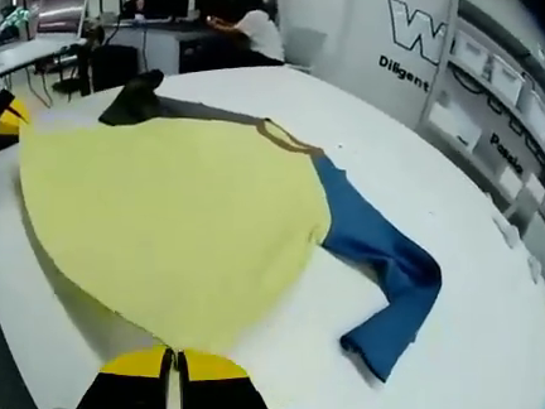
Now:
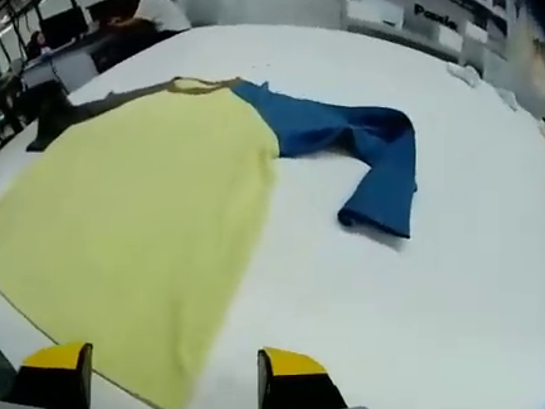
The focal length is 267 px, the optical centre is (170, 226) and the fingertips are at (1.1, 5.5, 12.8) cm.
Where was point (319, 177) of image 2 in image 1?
[344, 287]
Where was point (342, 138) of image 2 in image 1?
[379, 262]
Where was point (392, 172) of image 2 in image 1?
[403, 318]
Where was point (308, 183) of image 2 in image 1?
[332, 287]
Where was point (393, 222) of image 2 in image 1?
[379, 365]
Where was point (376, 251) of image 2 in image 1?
[356, 383]
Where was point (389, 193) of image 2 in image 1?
[389, 337]
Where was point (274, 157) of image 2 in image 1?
[317, 243]
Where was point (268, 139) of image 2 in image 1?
[321, 223]
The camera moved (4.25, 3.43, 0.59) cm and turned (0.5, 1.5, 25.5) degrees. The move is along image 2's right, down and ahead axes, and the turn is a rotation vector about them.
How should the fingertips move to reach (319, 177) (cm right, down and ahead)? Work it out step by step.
In image 1: (344, 287)
Lens distortion: too large to triangulate
Estimated depth ≈ 22.0 cm
Right of the camera ≈ 14.0 cm
Down from the camera ≈ -4.6 cm
Offset = (right, down, depth) − fingertips = (14.0, -4.6, 22.0) − (1.1, 5.5, 12.8) = (12.9, -10.1, 9.2) cm
Would closing now pinch that exact spot? no
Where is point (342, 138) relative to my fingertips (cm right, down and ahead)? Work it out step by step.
In image 1: (379, 262)
Lens distortion: too large to triangulate
Estimated depth ≈ 23.2 cm
Right of the camera ≈ 18.5 cm
Down from the camera ≈ -9.5 cm
Offset = (right, down, depth) − fingertips = (18.5, -9.5, 23.2) − (1.1, 5.5, 12.8) = (17.4, -15.0, 10.4) cm
Would closing now pinch that exact spot? no
